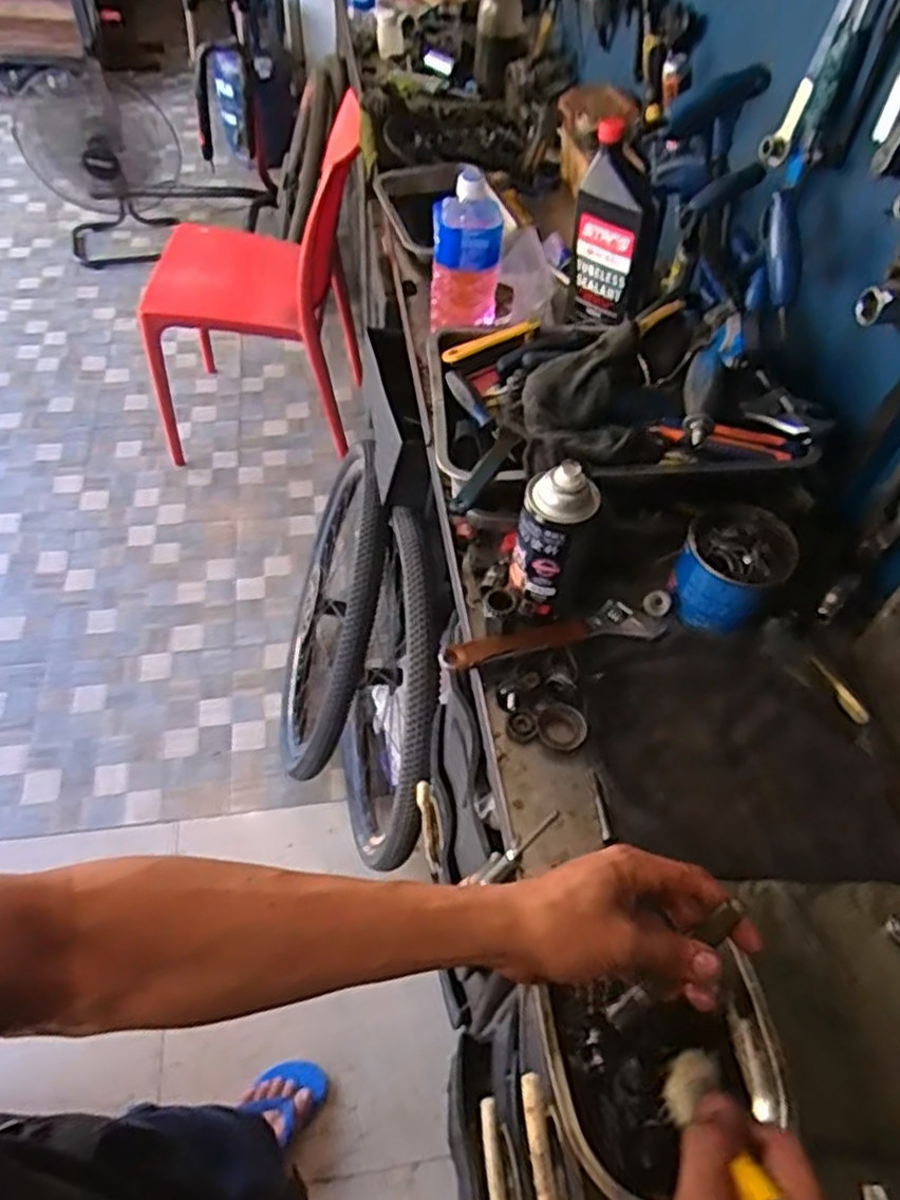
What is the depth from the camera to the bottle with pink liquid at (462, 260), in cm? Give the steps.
Opposite edges: (469, 166), (464, 328)
Actual size across the line of sight ≈ 19.8 cm
Apparent size = √((469 - 464)² + (328 - 166)²) = 162 px
Focal length ≈ 760 px
Depth = focal length · actual size / apparent size = 760 · 19.8 / 162 = 92.9 cm
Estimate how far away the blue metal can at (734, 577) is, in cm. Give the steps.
Opposite edges: (672, 568), (796, 568)
Actual size across the line of sight ≈ 12.0 cm
Apparent size = 796 - 672 = 124 px
Depth = focal length · actual size / apparent size = 760 · 12.0 / 124 = 73.5 cm
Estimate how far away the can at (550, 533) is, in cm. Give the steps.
Opposite edges: (572, 460), (536, 604)
Actual size across the line of sight ≈ 13.2 cm
Apparent size = √((572 - 536)² + (604 - 460)²) = 148 px
Depth = focal length · actual size / apparent size = 760 · 13.2 / 148 = 67.8 cm
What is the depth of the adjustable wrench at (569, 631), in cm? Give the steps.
Opposite edges: (444, 651), (666, 615)
Actual size across the line of sight ≈ 21.6 cm
Apparent size = √((666 - 444)² + (651 - 615)²) = 225 px
Depth = focal length · actual size / apparent size = 760 · 21.6 / 225 = 73.0 cm
